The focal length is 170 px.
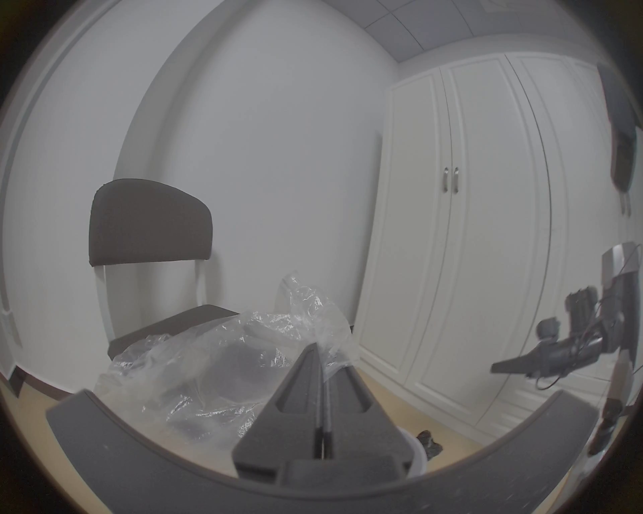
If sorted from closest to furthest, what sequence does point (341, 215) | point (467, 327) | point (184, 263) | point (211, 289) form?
point (467, 327), point (184, 263), point (211, 289), point (341, 215)

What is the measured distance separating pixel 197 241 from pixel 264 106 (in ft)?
2.34

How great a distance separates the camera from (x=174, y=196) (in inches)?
14.77

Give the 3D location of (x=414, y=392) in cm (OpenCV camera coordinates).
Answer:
(44.3, 63.6, 62.3)

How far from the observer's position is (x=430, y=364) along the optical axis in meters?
0.60

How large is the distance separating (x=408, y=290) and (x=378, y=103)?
1458 millimetres

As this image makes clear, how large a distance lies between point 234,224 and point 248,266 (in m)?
0.20

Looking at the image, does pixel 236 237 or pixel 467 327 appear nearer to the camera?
pixel 467 327

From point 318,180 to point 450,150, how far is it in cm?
66.9

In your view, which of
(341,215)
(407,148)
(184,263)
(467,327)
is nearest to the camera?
(467,327)

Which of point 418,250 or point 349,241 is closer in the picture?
point 418,250

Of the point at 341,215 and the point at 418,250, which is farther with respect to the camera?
the point at 341,215

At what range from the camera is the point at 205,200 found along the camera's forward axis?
607 millimetres

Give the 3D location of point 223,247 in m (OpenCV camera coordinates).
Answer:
(-0.420, -0.044, 0.687)

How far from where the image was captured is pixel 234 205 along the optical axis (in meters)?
0.69

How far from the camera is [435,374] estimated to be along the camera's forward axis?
1.876 feet

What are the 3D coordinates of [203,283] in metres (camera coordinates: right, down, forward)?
(-0.417, 0.092, 0.538)

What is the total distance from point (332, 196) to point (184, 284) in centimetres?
86.9

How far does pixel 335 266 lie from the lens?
1.07 meters

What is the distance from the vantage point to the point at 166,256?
1.214 feet

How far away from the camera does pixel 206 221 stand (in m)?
0.51

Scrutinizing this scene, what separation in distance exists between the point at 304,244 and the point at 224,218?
42.1 centimetres

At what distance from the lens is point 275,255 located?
32.88 inches
